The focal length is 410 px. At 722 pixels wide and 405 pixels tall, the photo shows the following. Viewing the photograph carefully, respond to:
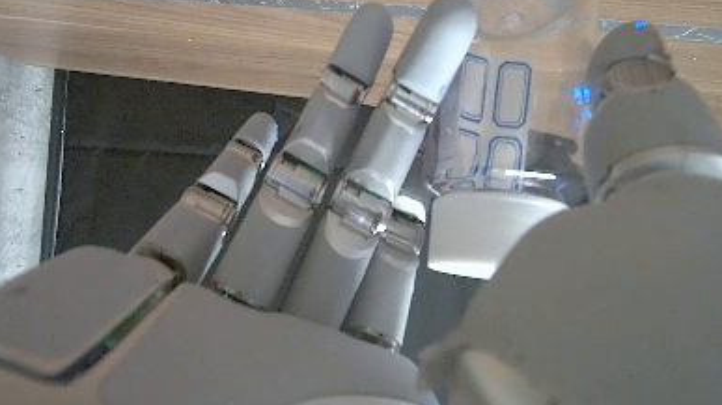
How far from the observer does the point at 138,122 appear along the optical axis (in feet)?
2.164

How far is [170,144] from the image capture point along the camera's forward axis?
2.142 feet

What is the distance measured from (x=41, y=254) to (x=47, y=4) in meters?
0.423

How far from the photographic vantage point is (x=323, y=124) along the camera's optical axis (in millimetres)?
113

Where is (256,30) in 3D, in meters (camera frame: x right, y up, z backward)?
(-0.109, 0.162, -0.427)

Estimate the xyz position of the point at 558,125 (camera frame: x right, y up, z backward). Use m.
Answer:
(0.051, 0.018, -0.113)

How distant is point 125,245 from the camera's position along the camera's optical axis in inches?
25.61

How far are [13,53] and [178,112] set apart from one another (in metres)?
0.237

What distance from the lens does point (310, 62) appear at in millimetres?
489

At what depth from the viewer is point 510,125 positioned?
0.115 metres

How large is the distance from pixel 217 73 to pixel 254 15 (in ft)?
0.638

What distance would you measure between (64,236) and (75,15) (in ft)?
1.238

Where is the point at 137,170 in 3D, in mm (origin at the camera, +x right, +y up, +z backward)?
(-369, 47, -656)

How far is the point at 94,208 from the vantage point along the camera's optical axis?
2.163ft

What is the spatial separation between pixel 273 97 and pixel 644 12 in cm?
46.5

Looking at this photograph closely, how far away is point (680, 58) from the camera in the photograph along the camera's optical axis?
0.386 m

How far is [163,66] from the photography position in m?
0.561

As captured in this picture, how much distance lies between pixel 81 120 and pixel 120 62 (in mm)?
175
